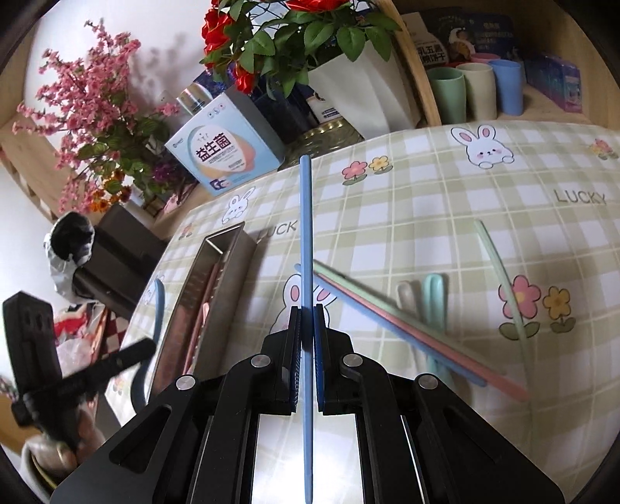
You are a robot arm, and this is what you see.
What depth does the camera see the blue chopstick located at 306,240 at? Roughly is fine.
126 millimeters

